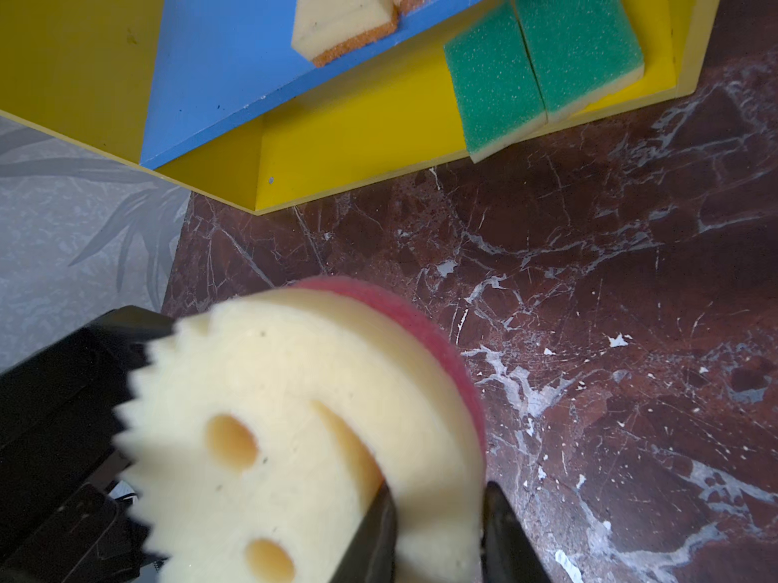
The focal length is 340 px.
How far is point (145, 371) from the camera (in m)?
0.089
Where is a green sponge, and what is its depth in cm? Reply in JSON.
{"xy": [488, 63], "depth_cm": 29.5}
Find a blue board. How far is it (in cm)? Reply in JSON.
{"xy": [228, 71], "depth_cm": 29.3}
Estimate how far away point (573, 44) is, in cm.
26.0
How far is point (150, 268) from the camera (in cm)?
63.5
